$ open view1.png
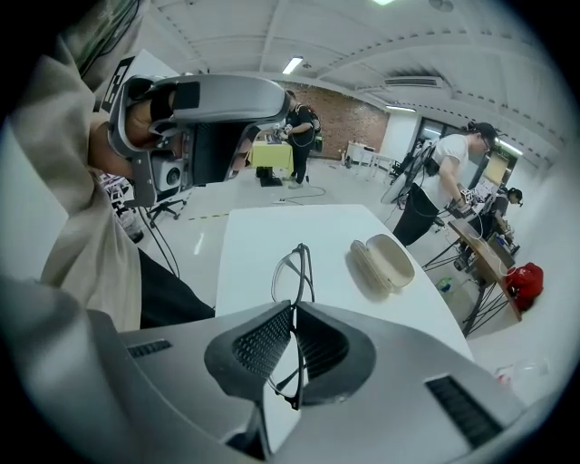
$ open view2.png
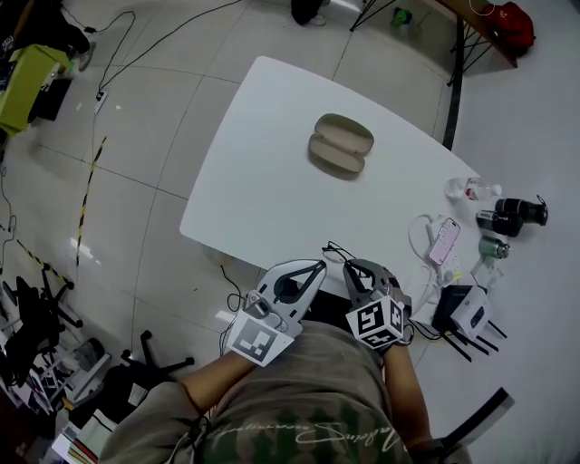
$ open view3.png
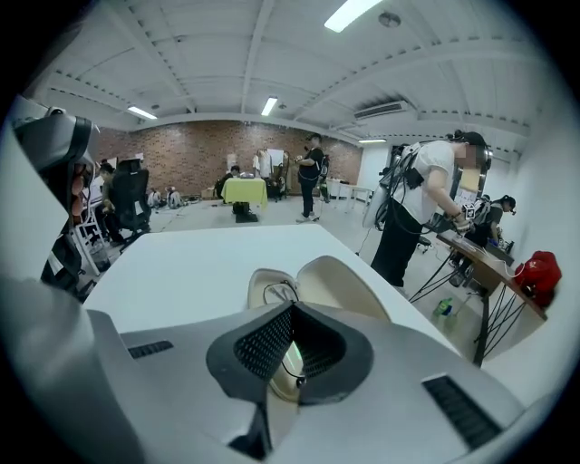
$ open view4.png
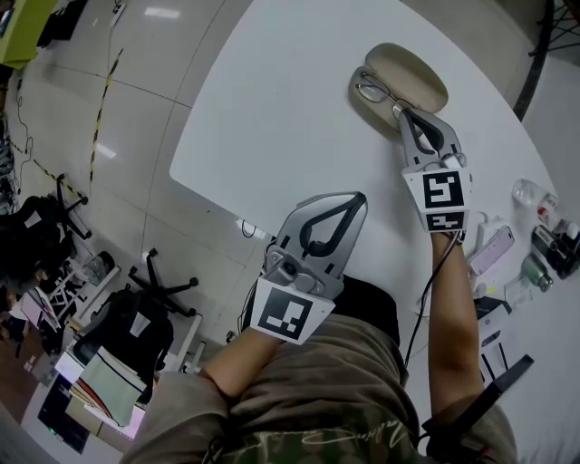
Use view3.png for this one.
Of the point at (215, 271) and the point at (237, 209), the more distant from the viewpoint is the point at (237, 209).
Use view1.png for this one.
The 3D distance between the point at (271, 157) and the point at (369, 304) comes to 236 cm.
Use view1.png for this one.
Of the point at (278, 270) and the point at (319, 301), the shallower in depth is the point at (319, 301).
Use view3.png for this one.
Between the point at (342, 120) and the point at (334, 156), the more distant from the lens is the point at (334, 156).
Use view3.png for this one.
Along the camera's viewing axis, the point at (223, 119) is 333 cm out.
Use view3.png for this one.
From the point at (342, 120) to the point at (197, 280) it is 538 cm.
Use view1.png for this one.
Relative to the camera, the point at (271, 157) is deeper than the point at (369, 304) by 177 cm.
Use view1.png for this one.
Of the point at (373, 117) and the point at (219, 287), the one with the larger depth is the point at (373, 117).
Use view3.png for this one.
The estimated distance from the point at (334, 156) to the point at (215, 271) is 604 cm.
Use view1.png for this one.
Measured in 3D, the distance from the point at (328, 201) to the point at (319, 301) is 231 cm.
